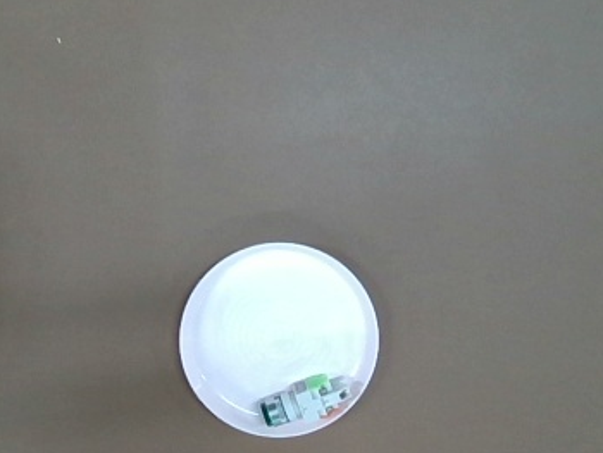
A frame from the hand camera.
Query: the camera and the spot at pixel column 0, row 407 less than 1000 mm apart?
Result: yes
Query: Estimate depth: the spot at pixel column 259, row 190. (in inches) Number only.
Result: 24.4
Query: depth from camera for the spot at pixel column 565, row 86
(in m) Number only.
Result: 0.637
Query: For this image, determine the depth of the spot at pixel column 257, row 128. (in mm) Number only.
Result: 617
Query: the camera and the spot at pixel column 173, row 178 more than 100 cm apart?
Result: no
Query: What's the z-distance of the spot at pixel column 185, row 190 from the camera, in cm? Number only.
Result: 61.5
